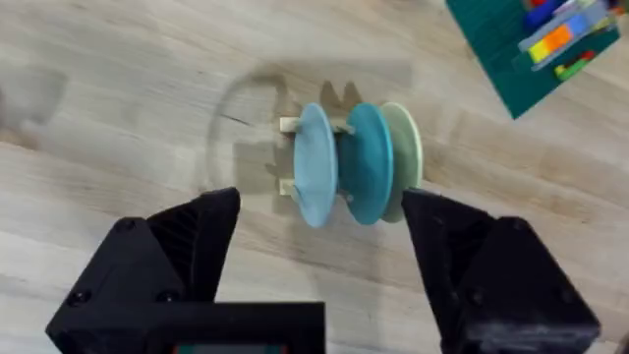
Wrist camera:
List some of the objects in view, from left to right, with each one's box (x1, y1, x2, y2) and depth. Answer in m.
- light blue plate: [294, 103, 338, 227]; 0.321 m
- light blue plate: [339, 103, 394, 225]; 0.319 m
- light green plate: [381, 102, 423, 223]; 0.303 m
- green building block baseplate: [447, 0, 620, 119]; 0.401 m
- colorful toy building block: [519, 0, 613, 71]; 0.338 m
- colorful toy building block: [555, 50, 596, 82]; 0.413 m

